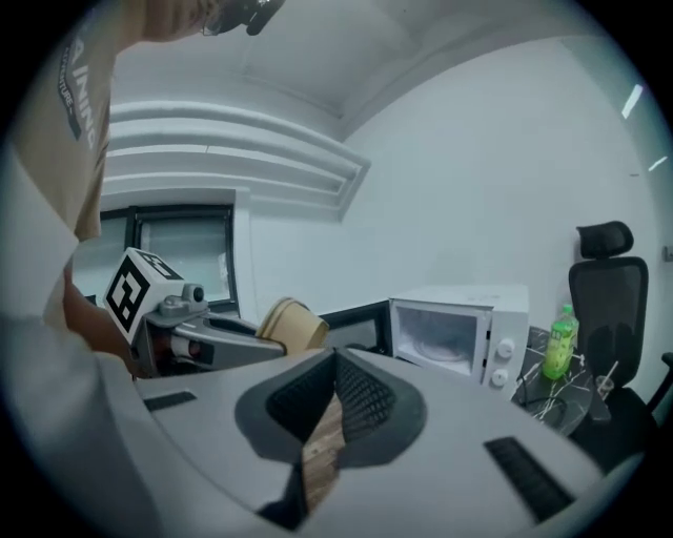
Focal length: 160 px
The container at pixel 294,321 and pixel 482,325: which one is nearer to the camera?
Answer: The container at pixel 294,321
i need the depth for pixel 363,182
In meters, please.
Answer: 1.354 m
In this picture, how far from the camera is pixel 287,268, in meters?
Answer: 1.324 m
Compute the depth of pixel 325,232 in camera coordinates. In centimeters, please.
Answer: 155.2 cm
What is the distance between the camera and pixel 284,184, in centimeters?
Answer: 132.1 cm
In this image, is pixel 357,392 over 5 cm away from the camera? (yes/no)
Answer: Yes
